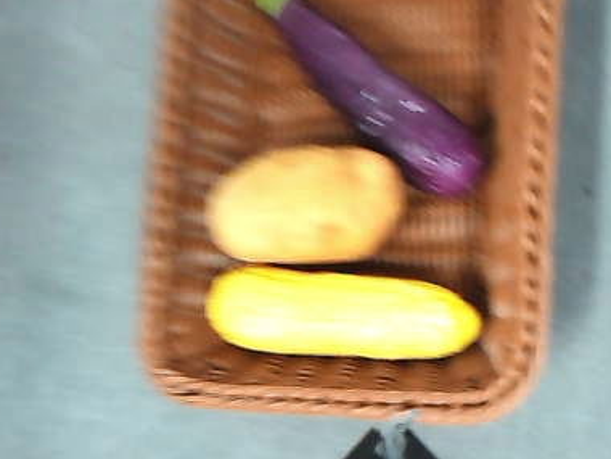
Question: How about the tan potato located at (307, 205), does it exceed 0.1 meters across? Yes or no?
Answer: no

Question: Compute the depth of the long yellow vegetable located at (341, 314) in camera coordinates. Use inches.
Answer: roughly 13.3 inches

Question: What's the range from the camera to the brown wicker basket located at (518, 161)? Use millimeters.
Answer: roughly 323 millimeters

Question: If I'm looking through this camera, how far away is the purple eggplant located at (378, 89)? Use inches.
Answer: roughly 13.5 inches

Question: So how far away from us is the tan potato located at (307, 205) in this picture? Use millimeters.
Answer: roughly 326 millimeters

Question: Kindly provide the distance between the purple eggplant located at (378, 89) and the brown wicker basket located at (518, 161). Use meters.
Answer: roughly 0.076 meters

